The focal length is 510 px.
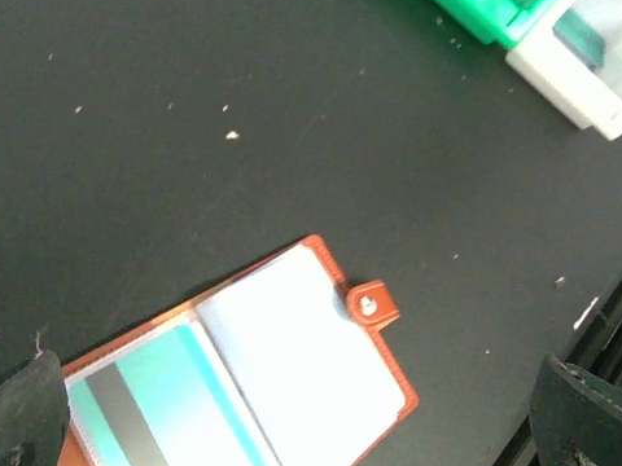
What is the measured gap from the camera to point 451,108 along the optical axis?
0.386 metres

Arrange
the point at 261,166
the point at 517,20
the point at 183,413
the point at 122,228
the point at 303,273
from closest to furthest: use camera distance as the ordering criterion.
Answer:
the point at 183,413
the point at 122,228
the point at 303,273
the point at 261,166
the point at 517,20

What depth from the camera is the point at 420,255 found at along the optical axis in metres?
0.313

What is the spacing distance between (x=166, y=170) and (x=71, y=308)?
0.081m

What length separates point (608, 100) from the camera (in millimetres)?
424

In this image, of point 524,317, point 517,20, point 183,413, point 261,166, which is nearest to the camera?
point 183,413

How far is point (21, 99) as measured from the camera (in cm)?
23.0

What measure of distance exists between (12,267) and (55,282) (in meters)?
0.018

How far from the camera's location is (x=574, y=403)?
83mm

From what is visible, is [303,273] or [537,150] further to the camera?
[537,150]

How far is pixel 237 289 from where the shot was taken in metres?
0.238

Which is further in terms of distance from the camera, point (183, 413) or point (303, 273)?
point (303, 273)

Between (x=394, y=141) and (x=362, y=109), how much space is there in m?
0.031

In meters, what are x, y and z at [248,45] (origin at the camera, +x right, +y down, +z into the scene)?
(-0.039, -0.116, 0.310)

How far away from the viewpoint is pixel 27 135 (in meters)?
0.225

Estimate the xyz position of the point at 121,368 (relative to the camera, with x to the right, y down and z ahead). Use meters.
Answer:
(-0.076, 0.054, 0.202)

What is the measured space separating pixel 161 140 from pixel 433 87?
0.222 metres

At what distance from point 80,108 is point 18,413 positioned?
19.8 cm

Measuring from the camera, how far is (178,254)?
240mm

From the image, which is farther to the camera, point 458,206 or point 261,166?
point 458,206

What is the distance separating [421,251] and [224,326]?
0.141 meters

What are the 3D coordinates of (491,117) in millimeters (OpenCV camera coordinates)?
(145, -93, 407)

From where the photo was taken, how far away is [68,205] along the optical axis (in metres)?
0.223
